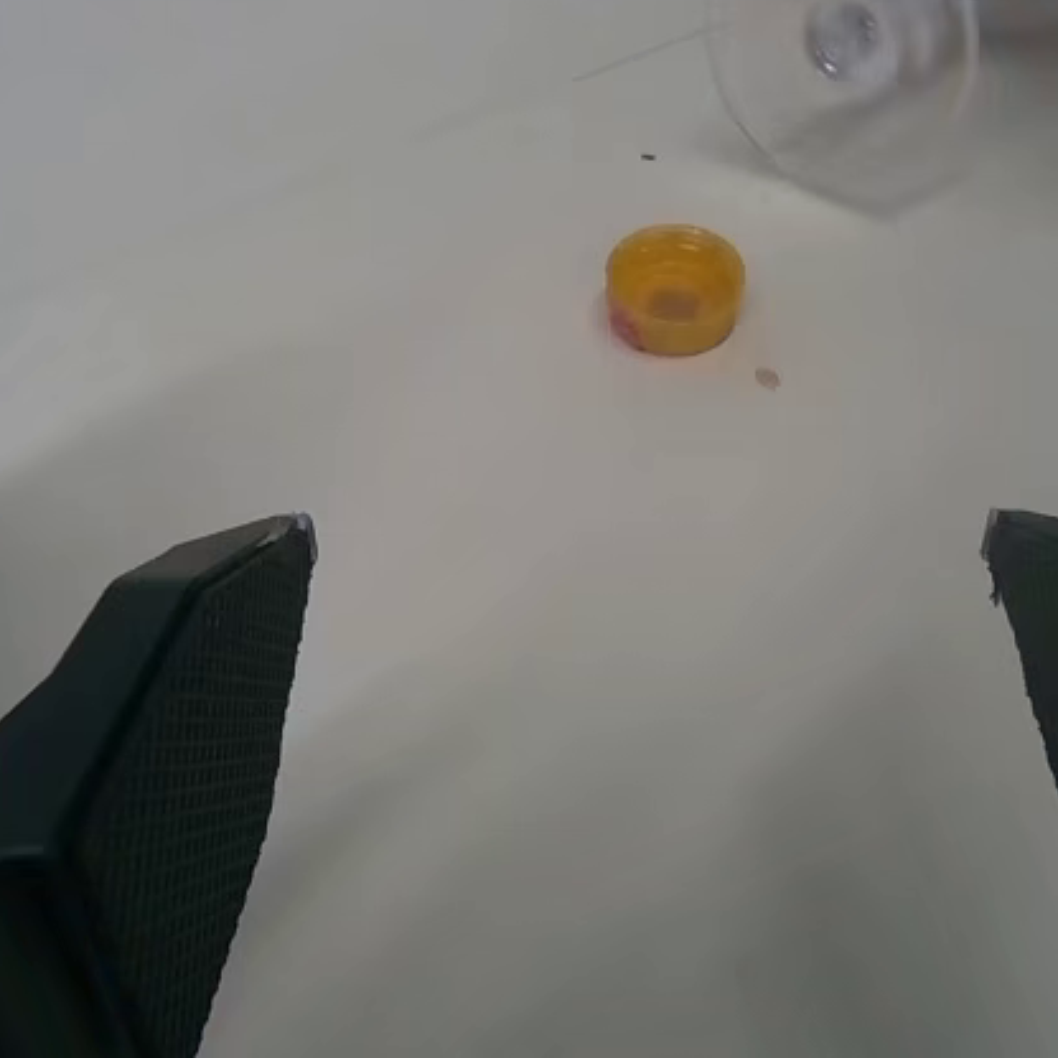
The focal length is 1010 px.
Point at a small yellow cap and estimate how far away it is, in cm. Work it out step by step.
Position in the image: (677, 275)
Edge pixels: (606, 289), (741, 289)
Size in the image = 741 − 606 = 135 px
True size ≈ 2.8 cm
Depth = focal length × true size ÷ size in the image = 1010 × 2.8 ÷ 135 = 20.9 cm
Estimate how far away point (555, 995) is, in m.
0.123
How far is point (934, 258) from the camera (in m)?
0.231
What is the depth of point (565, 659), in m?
0.161
